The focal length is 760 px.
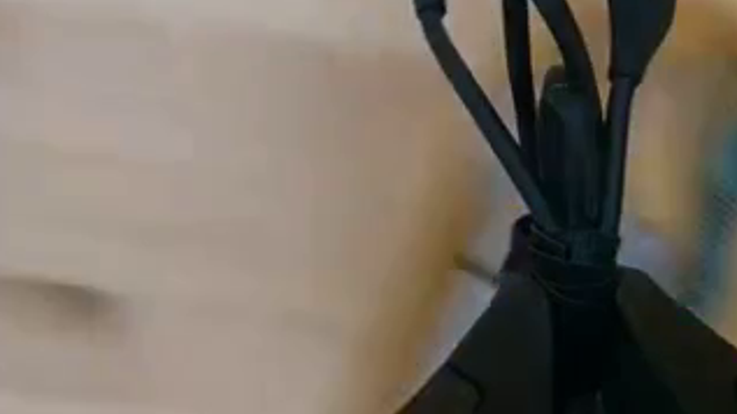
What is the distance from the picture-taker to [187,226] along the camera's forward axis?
0.266 meters

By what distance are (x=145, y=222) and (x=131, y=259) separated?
0.017 metres

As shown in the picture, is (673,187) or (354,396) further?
(354,396)

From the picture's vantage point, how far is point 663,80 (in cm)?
21.1

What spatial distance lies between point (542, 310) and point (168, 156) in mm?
195

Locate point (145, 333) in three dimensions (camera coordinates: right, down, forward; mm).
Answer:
(-79, 45, 290)

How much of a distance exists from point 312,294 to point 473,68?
0.324 ft

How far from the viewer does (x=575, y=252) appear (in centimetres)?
9.3

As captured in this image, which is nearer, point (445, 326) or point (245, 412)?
point (445, 326)

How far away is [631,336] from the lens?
0.078 m

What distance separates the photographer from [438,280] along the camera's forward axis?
0.260m

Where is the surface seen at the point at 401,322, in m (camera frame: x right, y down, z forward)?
(0.013, 0.041, 0.270)

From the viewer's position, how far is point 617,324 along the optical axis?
0.083 metres

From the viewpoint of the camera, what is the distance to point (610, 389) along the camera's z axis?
3.35 inches

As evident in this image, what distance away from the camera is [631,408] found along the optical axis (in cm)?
7.7

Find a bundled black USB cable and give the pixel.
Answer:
(547, 98)

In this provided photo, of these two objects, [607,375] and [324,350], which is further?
[324,350]

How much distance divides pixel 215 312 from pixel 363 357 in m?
0.055
